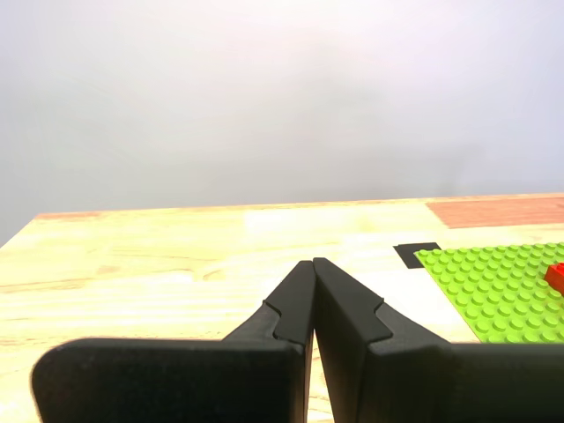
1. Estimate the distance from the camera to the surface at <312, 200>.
~110.3 centimeters
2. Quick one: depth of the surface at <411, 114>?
~100.8 centimeters
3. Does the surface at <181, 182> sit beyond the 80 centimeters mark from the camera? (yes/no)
Yes
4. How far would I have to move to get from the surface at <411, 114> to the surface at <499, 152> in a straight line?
~33.6 centimeters
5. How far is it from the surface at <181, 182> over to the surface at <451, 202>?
~75.2 centimeters
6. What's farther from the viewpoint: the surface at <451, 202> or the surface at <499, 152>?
The surface at <499, 152>
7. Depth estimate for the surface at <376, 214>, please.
~48.5 centimeters
